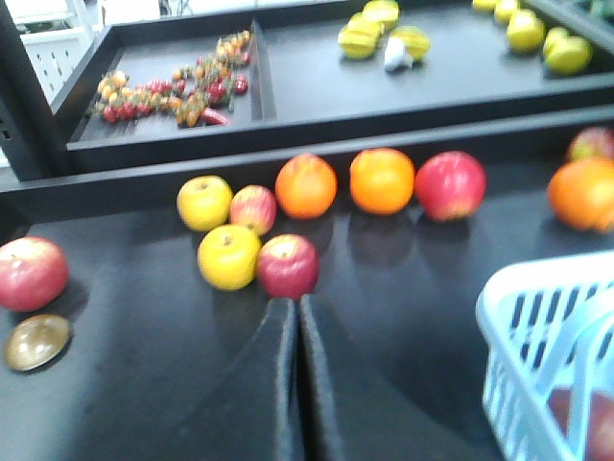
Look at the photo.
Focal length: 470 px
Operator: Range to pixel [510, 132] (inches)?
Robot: 29.5
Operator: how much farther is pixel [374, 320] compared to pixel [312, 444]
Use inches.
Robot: 19.4
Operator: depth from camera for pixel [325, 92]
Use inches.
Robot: 41.3
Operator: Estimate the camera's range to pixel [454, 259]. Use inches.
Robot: 24.8
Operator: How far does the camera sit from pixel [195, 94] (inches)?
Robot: 41.0
